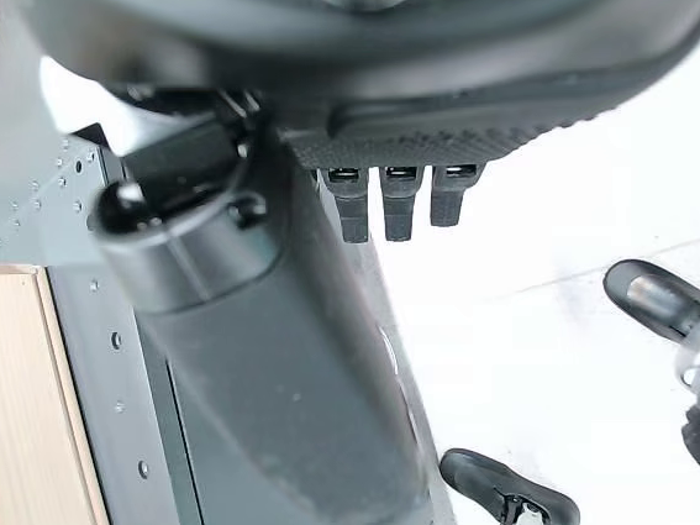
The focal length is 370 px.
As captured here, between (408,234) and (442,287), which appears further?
(442,287)

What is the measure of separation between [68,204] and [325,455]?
342 millimetres

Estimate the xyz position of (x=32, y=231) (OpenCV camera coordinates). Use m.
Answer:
(-0.285, -0.027, 0.336)

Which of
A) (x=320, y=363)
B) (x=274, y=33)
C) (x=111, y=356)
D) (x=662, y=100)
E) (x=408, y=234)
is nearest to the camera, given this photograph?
(x=274, y=33)

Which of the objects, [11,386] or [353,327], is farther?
[11,386]

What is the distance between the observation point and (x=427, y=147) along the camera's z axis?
7.2 cm

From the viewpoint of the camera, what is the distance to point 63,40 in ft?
0.157

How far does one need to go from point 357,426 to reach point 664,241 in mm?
569

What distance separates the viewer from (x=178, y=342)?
6.4cm

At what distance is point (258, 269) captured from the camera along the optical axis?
0.195 ft

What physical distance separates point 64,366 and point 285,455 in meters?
0.347

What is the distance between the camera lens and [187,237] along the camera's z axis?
0.177 ft

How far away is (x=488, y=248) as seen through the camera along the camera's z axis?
0.573 metres

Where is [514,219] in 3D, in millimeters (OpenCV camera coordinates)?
(246, -64, 558)

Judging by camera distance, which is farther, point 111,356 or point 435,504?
point 435,504

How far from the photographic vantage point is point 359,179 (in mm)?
126

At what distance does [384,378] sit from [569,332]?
0.535m

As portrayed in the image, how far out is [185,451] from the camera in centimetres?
30.7

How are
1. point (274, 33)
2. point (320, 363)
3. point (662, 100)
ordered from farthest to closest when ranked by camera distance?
point (662, 100) → point (320, 363) → point (274, 33)

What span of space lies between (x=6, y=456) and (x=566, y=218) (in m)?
0.662

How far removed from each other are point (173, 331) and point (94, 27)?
4.3 centimetres

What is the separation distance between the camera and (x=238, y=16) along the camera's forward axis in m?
0.045

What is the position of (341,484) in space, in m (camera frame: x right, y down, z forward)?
(-0.002, 0.057, 0.094)
